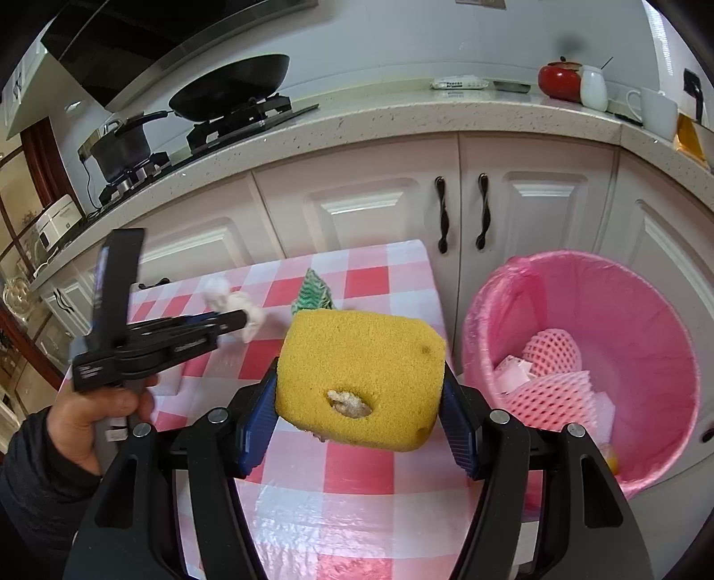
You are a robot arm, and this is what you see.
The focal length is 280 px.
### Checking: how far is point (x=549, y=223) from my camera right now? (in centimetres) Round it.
About 37 centimetres

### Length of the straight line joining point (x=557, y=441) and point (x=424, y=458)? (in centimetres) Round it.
About 15 centimetres

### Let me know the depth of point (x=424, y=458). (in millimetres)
About 186 millimetres

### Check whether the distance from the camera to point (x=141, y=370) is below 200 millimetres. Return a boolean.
True

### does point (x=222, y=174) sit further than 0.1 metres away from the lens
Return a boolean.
True

